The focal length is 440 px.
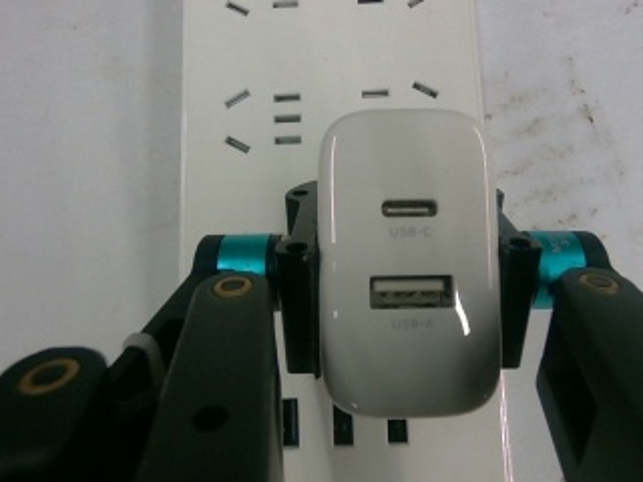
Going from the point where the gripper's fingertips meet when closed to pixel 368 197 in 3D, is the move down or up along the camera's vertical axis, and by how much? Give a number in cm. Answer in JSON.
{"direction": "up", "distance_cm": 1.7}

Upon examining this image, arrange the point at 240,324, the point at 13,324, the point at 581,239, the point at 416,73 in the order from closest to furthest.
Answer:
1. the point at 240,324
2. the point at 581,239
3. the point at 416,73
4. the point at 13,324

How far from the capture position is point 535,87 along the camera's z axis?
0.491ft

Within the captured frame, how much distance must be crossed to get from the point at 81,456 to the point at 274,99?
100mm

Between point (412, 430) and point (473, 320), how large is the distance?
0.044 metres

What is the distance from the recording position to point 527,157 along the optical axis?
14.7 cm

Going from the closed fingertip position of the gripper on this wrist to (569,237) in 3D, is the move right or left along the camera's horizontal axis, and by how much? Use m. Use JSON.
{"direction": "right", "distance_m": 0.037}

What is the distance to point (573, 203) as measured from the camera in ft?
0.471

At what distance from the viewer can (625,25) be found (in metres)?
0.149

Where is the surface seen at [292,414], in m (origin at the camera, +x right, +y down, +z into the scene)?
(-0.007, 0.044, 0.111)

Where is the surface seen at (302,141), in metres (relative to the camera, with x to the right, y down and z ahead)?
(-0.005, -0.028, 0.124)

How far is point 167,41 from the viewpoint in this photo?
164 millimetres

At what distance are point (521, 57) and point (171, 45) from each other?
12.7 cm

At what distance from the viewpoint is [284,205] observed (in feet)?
0.395

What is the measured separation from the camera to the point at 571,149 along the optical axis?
0.146m

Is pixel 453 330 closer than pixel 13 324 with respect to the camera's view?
Yes

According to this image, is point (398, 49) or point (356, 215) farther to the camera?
point (398, 49)

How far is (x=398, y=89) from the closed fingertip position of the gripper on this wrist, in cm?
5.3

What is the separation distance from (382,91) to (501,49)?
6.2 centimetres

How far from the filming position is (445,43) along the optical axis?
123mm

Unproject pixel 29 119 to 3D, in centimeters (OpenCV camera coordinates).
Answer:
(-10.5, -4.4, 16.5)

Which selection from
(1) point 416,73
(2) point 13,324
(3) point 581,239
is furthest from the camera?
(2) point 13,324

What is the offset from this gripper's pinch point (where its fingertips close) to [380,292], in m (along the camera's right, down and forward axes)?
(-0.006, 0.002, -0.025)

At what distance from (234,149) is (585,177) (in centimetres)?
11.8

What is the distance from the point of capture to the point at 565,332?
7.2 centimetres

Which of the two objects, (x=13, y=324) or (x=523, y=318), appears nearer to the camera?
(x=523, y=318)

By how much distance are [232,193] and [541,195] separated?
0.103 metres
